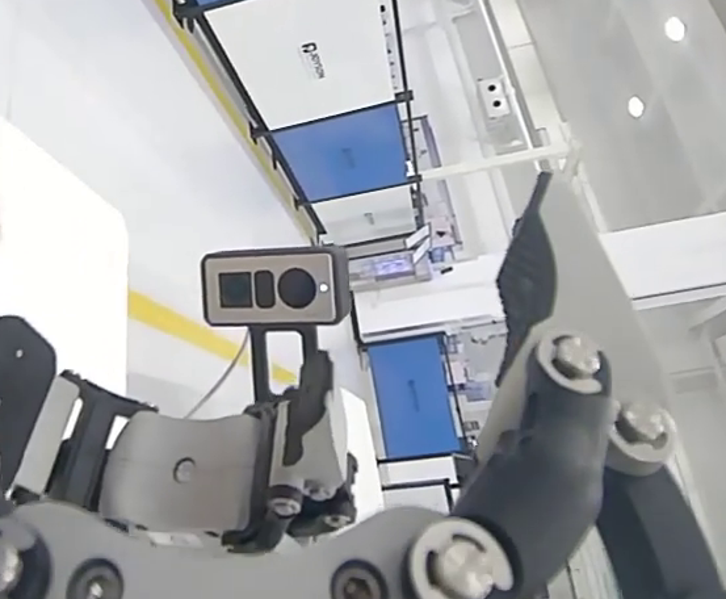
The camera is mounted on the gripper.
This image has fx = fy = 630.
Which is closer to the camera if you compare the spot at pixel x=370, y=258 and the spot at pixel x=223, y=209?
the spot at pixel x=223, y=209
How far away from the viewer does the spot at pixel x=243, y=533 sit?
The camera is 0.22 m from the spot at pixel x=243, y=533.
How far does the spot at pixel x=370, y=258 sit from the spot at pixel x=223, y=209?
Roughly 3.71 m.
Report the point-to-point distance between the spot at pixel x=432, y=405 and the spot at pixel x=243, y=533.
7.06 m
